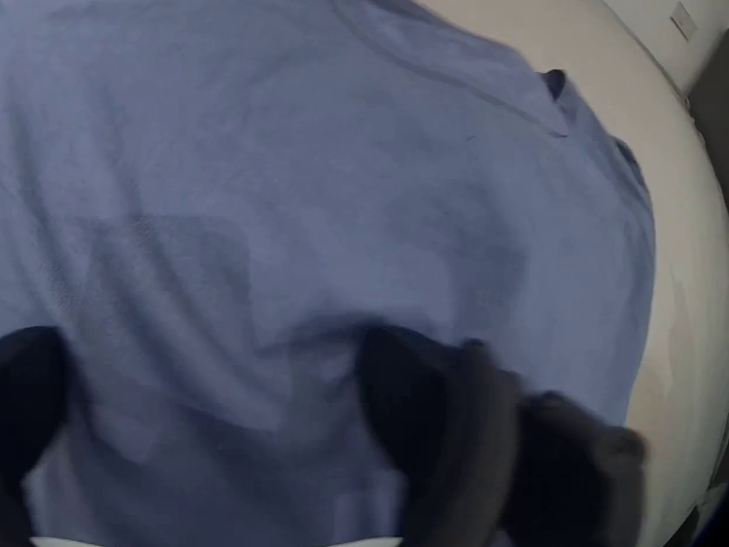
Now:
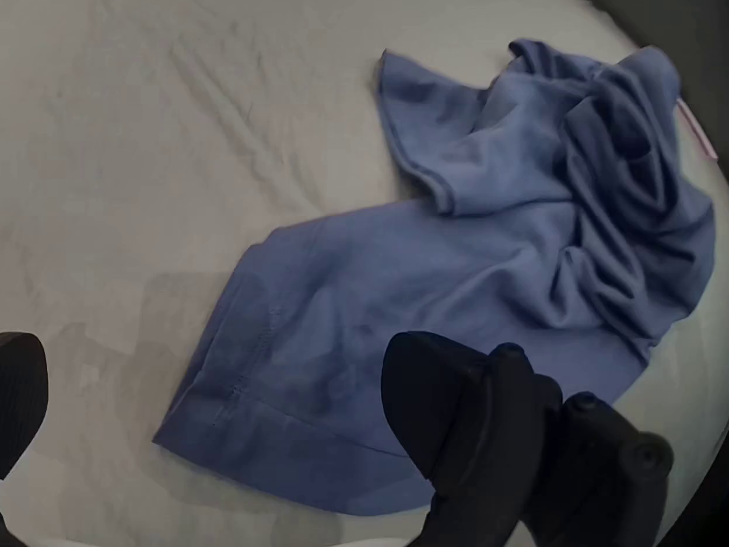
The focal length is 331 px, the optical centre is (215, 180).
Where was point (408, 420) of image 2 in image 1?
on the gripper
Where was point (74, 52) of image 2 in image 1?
out of view
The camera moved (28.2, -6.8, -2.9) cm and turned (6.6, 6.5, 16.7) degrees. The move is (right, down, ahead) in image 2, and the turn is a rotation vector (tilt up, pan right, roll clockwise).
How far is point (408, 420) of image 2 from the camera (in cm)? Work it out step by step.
In image 1: it moves with the camera, so can't triangulate
Depth ≈ 6.1 cm
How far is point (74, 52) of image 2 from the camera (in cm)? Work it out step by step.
In image 1: out of view, so can't triangulate
Depth ≈ 28.1 cm
